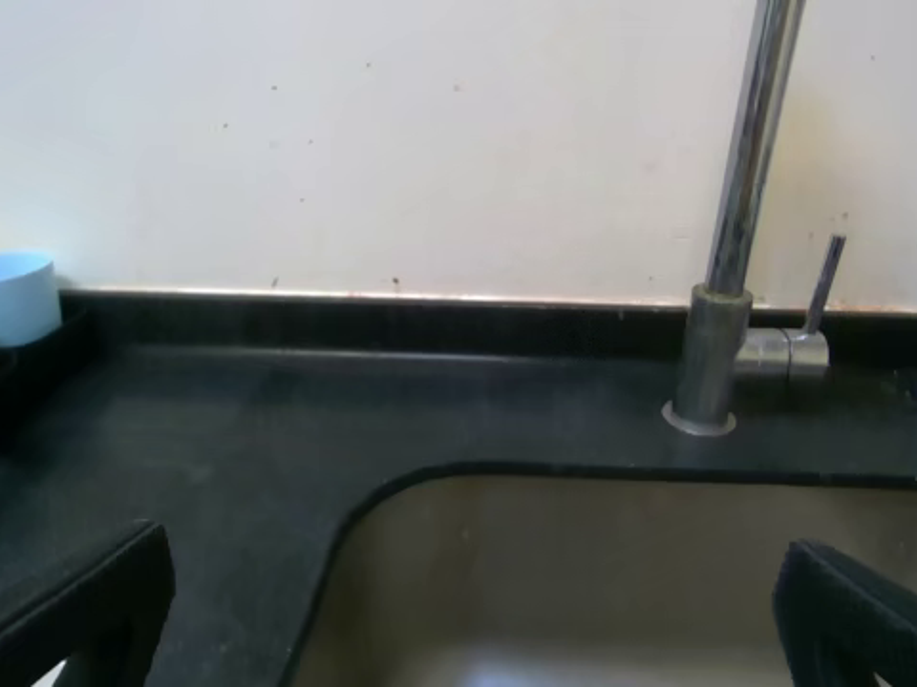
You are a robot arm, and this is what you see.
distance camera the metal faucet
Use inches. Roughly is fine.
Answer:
15
